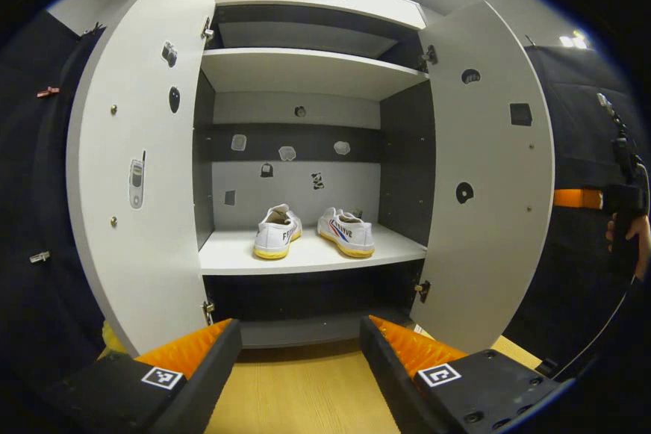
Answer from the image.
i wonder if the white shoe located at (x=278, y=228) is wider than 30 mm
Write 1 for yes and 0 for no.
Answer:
1
